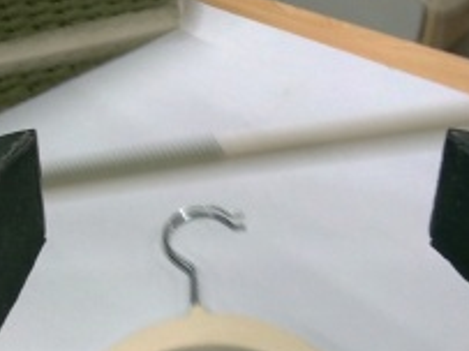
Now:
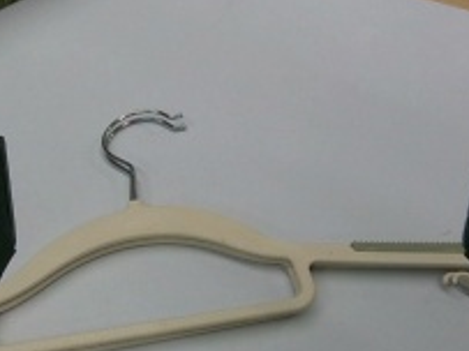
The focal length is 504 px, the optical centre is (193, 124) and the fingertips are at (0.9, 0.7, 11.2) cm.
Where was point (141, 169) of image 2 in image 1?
[201, 269]
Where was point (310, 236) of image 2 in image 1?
out of view
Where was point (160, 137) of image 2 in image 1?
[220, 235]
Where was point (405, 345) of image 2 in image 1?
out of view
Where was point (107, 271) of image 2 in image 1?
out of view
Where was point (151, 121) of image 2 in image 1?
[211, 217]
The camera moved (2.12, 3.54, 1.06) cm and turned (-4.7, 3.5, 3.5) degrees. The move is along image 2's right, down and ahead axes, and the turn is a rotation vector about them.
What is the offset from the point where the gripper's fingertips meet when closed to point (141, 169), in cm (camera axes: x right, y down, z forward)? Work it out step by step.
Same point in image 1: (201, 269)
Lens distortion: small
Without the rotation = (201, 269) rotated by (4.7, -3.5, -3.5) degrees = (178, 225)
Disparity in y = 225 - 169 = 56 px
Pixels from centre = 225 - 124 = 101 px
Depth = (focal length * move down - pixels from centre * move ahead) / disparity = (504 * 3.54 - 101 * 1.06) / 56 = (1784.16 - 107.06) / 56 = 1677.1 / 56 = 29.9 cm
Right of the camera = (x - centre x) * depth / focal length = (141 - 193) * 29.9 / 504 = -3.1 cm
Down from the camera = (y - centre y) * depth / focal length = (169 - 124) * 29.9 / 504 = 2.7 cm
Offset = (right, down, depth) - fingertips = (-3.1, 2.7, 29.9) - (0.9, 0.7, 11.2) = (-4.0, 2.0, 18.7) cm
Between the fingers? no
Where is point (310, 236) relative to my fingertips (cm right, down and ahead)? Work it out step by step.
Same point in image 1: out of view, so can't triangulate
Depth by eye: about 25.3 cm
Right of the camera = (x - centre x) * depth / focal length = (310 - 193) * 25.3 / 504 = 5.9 cm
Down from the camera = (y - centre y) * depth / focal length = (236 - 124) * 25.3 / 504 = 5.6 cm
Offset = (right, down, depth) - fingertips = (5.9, 5.6, 25.3) - (0.9, 0.7, 11.2) = (5.0, 4.9, 14.1) cm
Between the fingers? no
